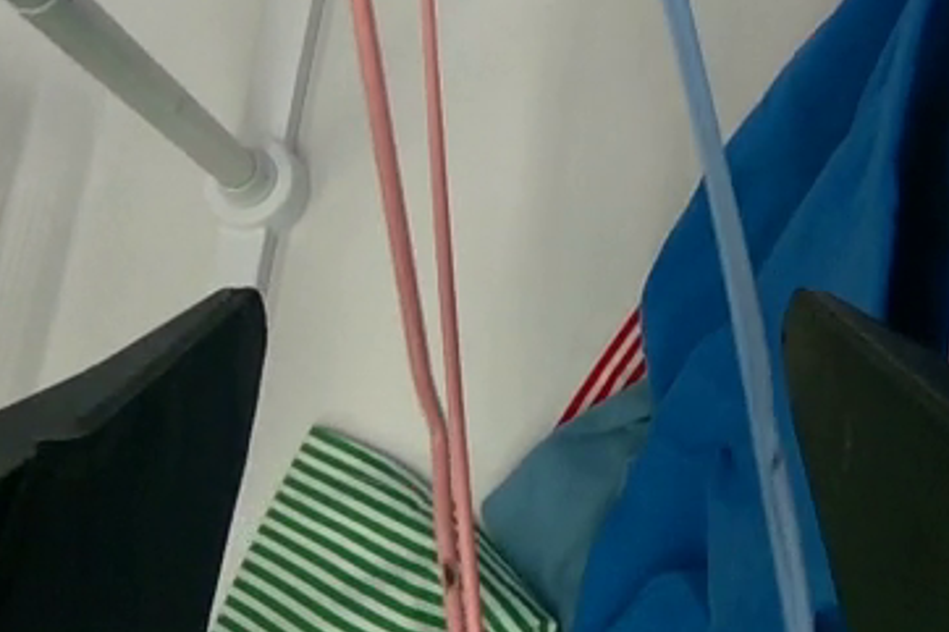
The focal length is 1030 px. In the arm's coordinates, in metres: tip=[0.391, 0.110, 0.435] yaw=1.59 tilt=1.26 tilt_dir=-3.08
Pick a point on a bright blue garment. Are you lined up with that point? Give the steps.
Bright blue garment: pixel (850, 158)
Where the gripper would land if it went straight down: (633, 509)
Error right in the image ~ 0.087 m
Error up in the image ~ 0.100 m
Image right, in the arm's axes = (cos(yaw), sin(yaw)) = (cos(1.59), sin(1.59)) = (-0.019, 1.000)
Image up, in the arm's axes = (-sin(yaw), cos(yaw)) = (-1.000, -0.019)
Move = error right * image right + error up * image up = 0.087 * (-0.019, 1.000) + 0.100 * (-1.000, -0.019) = (-0.102, 0.085) m
Goal = tip + move = (0.391, 0.110) + (-0.102, 0.085) = (0.289, 0.195) m
Length of the move = sqrt((-0.102)**2 + 0.085**2) = 0.133 m
Lined up (within 0.02 m)? 0.133 >= 0.02, so no
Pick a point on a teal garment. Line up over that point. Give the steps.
Teal garment: pixel (549, 507)
Where the gripper would land if it went straight down: (633, 509)
Error right in the image ~ -0.044 m
Error up in the image ~ 0.004 m
Image right, in the arm's axes = (cos(yaw), sin(yaw)) = (cos(1.59), sin(1.59)) = (-0.019, 1.000)
Image up, in the arm's axes = (-sin(yaw), cos(yaw)) = (-1.000, -0.019)
Move = error right * image right + error up * image up = -0.044 * (-0.019, 1.000) + 0.004 * (-1.000, -0.019) = (-0.003, -0.044) m
Goal = tip + move = (0.391, 0.110) + (-0.003, -0.044) = (0.388, 0.066) m
Length of the move = sqrt((-0.003)**2 + (-0.044)**2) = 0.044 m
Lined up before moving (within 0.02 m)? 0.044 >= 0.02, so no
